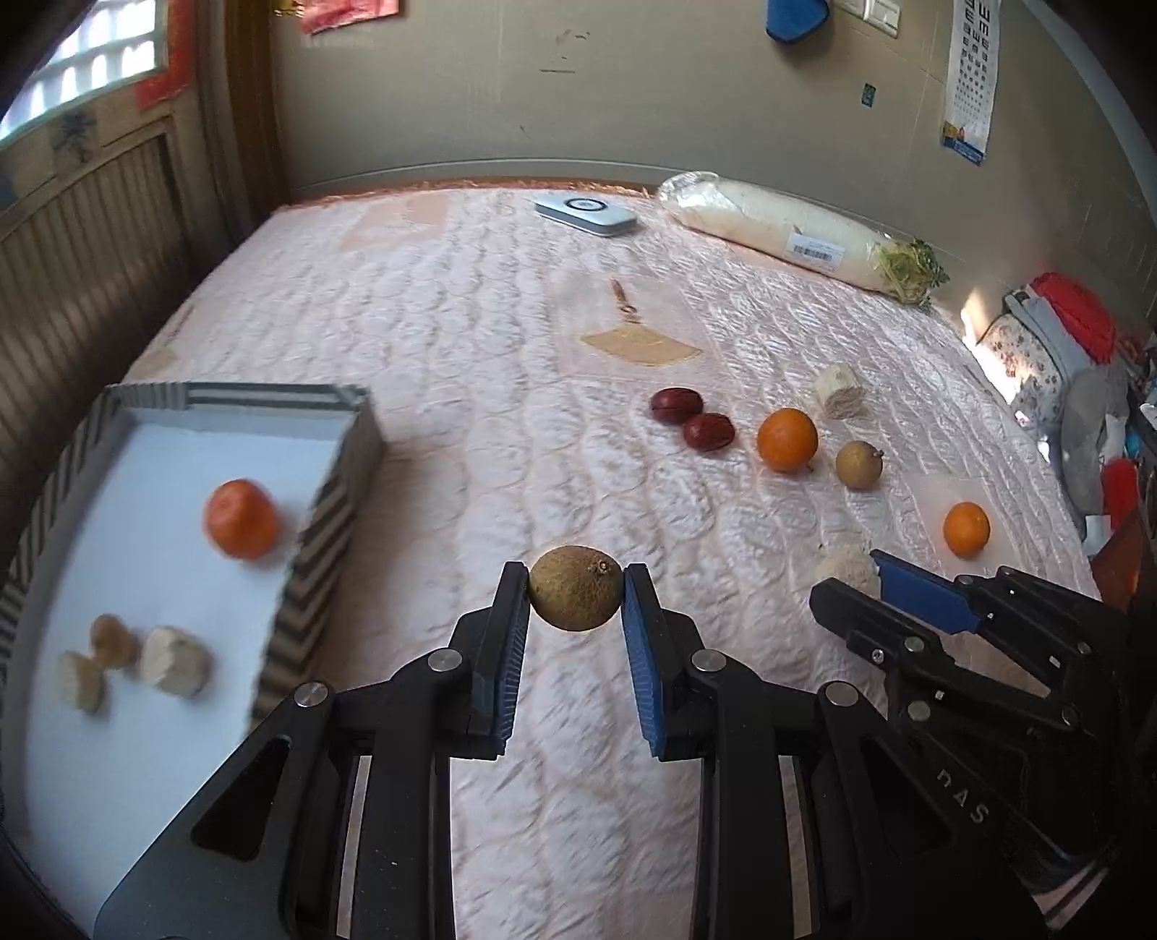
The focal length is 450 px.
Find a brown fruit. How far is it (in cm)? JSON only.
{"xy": [576, 588], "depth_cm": 11.0}
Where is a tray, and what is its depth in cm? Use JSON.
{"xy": [347, 449], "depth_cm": 16.0}
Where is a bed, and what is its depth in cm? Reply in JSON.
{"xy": [471, 347], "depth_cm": 25.3}
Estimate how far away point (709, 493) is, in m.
0.204
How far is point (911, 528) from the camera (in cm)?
19.7
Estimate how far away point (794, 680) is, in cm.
14.8
